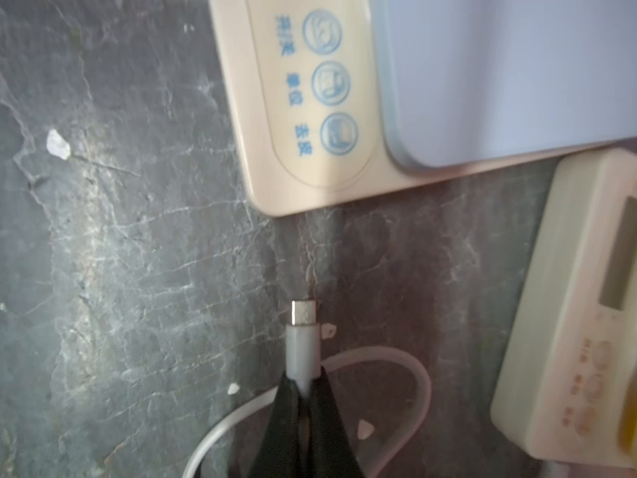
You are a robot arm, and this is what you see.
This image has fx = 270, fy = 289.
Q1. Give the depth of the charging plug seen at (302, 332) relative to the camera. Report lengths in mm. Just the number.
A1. 84

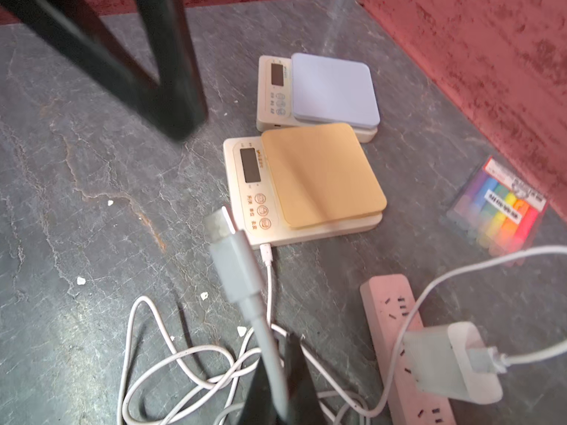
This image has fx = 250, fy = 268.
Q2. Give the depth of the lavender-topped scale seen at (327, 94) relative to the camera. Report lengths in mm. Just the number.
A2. 356

